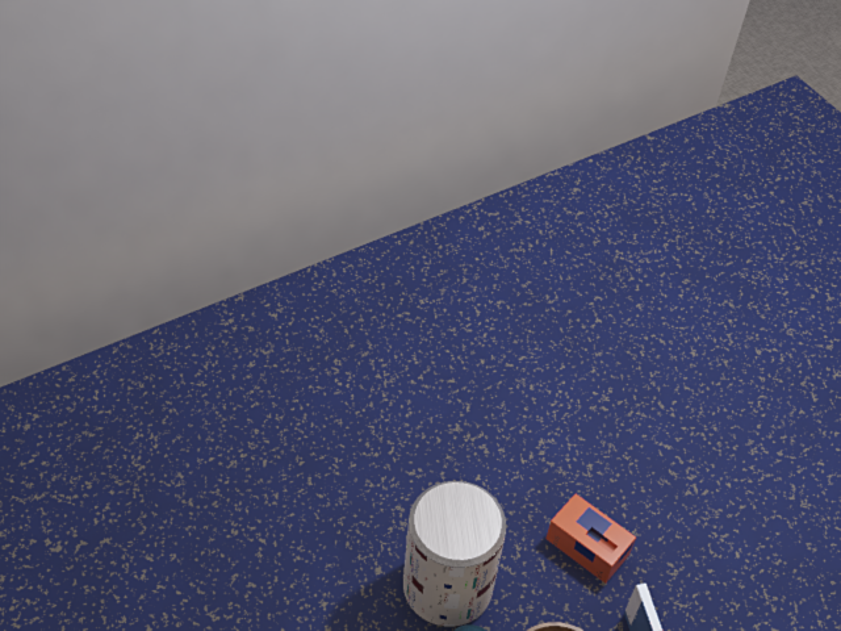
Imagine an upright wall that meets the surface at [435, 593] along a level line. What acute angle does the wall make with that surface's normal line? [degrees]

90°

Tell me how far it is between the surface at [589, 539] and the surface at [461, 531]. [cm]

14cm

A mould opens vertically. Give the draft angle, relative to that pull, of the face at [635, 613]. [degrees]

0°

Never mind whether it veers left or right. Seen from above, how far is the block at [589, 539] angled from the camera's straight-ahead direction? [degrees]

53°

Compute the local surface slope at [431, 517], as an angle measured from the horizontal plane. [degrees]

0°

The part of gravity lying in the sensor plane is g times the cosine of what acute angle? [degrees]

50°

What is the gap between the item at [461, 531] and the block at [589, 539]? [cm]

6cm

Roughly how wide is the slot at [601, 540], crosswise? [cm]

1cm

